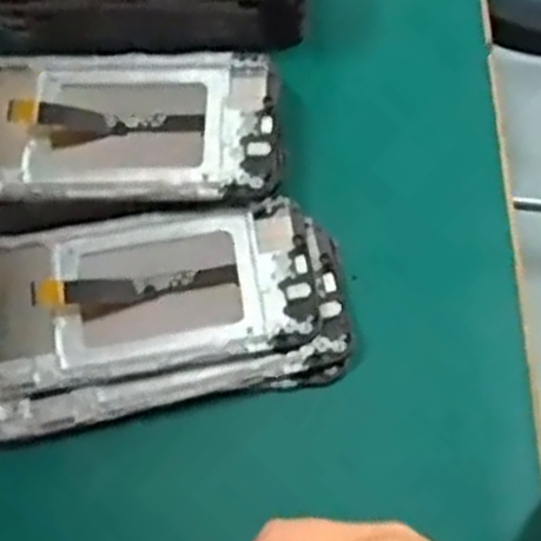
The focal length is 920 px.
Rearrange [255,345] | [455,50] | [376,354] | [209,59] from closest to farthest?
[255,345], [209,59], [455,50], [376,354]

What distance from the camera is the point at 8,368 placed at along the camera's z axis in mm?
399

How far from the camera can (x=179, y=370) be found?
391mm

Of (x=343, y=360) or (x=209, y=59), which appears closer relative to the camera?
(x=343, y=360)

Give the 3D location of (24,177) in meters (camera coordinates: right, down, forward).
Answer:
(-0.109, -0.041, 0.420)

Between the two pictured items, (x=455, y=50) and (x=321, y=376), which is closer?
(x=321, y=376)

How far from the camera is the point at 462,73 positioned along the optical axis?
1.682 feet

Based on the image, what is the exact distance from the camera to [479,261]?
556 mm

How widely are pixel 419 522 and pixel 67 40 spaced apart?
13.37 inches

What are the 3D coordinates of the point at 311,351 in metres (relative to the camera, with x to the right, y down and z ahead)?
(0.018, 0.035, 0.392)

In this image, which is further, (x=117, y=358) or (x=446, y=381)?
(x=446, y=381)

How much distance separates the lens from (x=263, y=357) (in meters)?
0.391

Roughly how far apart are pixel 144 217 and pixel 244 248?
4.8 centimetres

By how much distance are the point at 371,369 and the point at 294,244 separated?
173 mm

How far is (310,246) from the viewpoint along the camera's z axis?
0.412 meters

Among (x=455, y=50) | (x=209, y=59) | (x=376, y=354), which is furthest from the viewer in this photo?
(x=376, y=354)

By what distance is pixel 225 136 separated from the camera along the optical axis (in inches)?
16.70

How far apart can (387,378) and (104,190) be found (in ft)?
0.752

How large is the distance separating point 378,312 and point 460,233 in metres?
0.069

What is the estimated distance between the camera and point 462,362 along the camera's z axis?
56.4 centimetres

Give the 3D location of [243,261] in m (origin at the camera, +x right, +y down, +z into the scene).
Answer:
(-0.012, -0.004, 0.410)

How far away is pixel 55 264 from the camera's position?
0.416 meters

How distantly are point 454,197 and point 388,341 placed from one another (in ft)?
0.314
